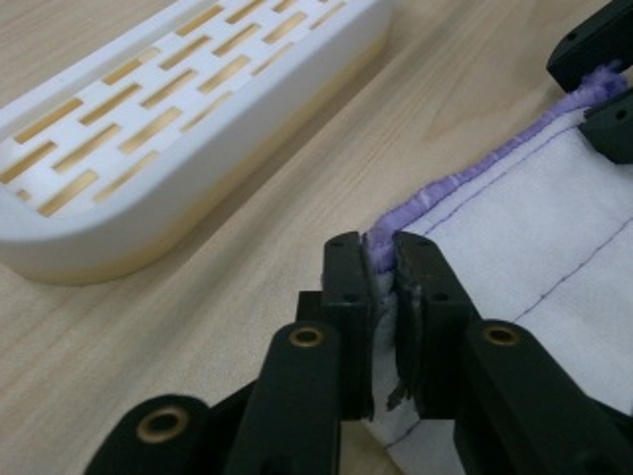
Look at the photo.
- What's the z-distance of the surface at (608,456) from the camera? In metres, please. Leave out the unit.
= 0.04
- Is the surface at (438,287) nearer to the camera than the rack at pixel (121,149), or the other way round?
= surface at (438,287)
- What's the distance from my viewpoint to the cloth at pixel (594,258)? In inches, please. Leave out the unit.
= 4
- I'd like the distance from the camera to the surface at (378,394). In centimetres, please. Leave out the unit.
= 9
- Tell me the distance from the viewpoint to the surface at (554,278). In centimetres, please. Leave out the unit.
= 10
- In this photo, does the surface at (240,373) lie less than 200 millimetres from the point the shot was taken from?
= yes
